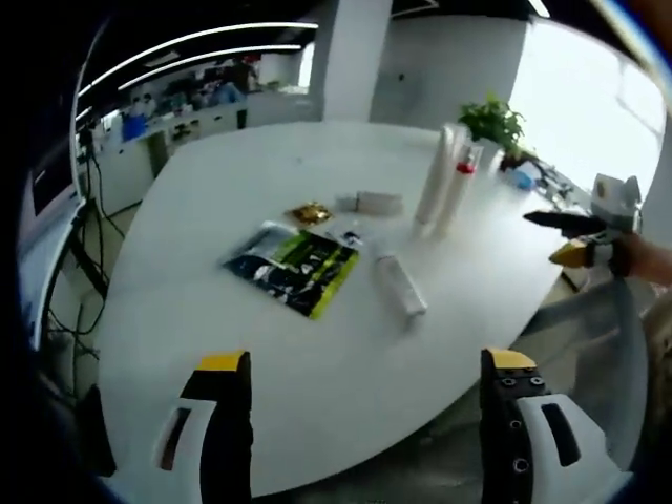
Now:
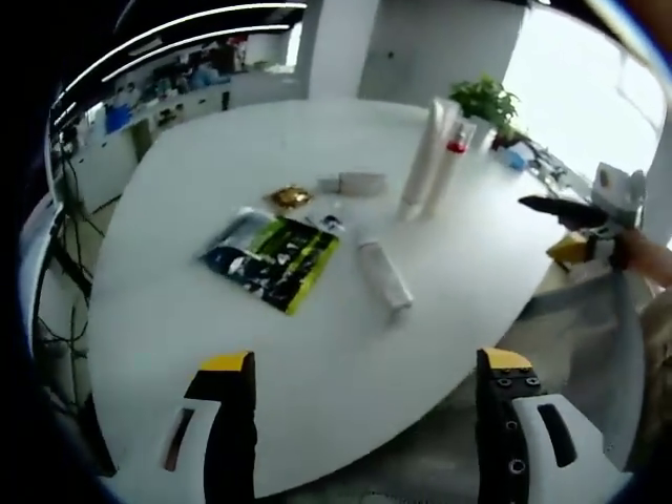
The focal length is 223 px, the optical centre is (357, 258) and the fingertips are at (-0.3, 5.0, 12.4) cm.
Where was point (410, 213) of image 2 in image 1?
[423, 231]
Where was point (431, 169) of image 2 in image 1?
[442, 190]
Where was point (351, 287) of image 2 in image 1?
[369, 296]
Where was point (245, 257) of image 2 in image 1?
[269, 266]
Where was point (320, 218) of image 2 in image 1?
[340, 234]
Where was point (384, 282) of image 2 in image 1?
[400, 291]
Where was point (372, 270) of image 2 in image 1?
[389, 281]
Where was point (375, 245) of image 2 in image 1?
[392, 258]
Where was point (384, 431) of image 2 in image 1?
[398, 431]
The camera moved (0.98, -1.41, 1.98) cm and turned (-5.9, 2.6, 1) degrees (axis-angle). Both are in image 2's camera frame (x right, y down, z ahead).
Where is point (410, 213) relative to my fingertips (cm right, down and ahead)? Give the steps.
Same point in image 1: (423, 231)
Lens distortion: small
With the camera's turn undone = (423, 231) rotated by (5.9, -2.6, -1) degrees = (413, 207)
Shift in y = 207 - 213 = -6 px, too small to triangulate
Estimated depth: about 33.7 cm
Right of the camera: about 8.2 cm
Down from the camera: about -7.0 cm
Offset = (right, down, depth) - fingertips = (8.2, -7.0, 33.7) - (-0.3, 5.0, 12.4) = (8.5, -12.0, 21.3) cm
Would closing now pinch that exact spot? no
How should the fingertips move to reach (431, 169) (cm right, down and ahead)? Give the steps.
Same point in image 1: (442, 190)
Lens distortion: small
With the camera's turn undone = (442, 190) rotated by (5.9, -2.6, -1) degrees = (432, 164)
Shift in y = 164 - 169 = -5 px, too small to triangulate
Estimated depth: about 26.8 cm
Right of the camera: about 9.7 cm
Down from the camera: about -11.7 cm
Offset = (right, down, depth) - fingertips = (9.7, -11.7, 26.8) - (-0.3, 5.0, 12.4) = (10.0, -16.7, 14.4) cm
Would closing now pinch that exact spot? no
